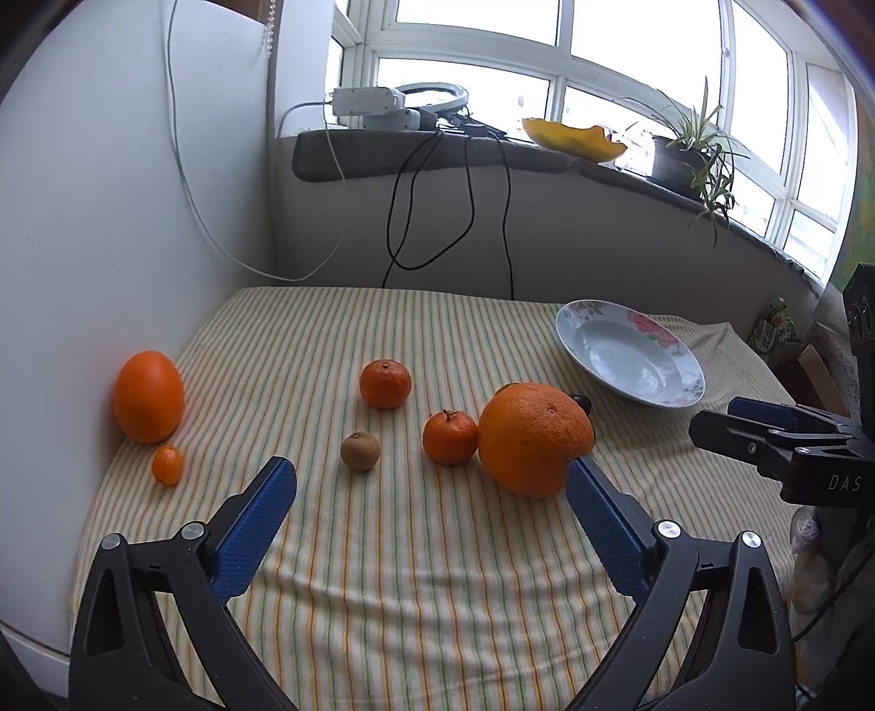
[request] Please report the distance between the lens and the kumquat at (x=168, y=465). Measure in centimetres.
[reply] 16.7cm
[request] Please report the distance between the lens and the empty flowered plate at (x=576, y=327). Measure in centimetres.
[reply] 33.5cm
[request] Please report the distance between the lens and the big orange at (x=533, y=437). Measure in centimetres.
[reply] 17.5cm
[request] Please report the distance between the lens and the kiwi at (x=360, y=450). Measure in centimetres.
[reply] 20.0cm
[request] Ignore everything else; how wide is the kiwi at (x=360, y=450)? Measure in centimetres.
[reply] 2.5cm
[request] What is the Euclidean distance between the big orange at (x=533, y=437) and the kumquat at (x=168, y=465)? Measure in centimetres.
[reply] 23.3cm
